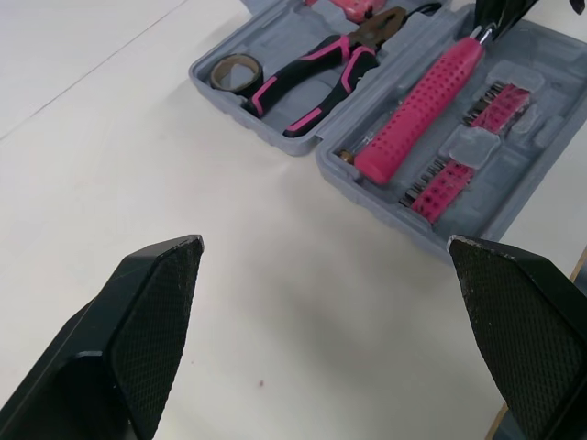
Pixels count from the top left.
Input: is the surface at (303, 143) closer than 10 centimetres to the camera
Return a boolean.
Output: false
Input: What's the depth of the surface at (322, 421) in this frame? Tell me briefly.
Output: Maybe 18.1 centimetres.
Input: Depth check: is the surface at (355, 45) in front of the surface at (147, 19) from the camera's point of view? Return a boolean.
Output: true
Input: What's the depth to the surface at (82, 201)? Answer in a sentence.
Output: The camera is 25.5 centimetres from the surface at (82, 201).
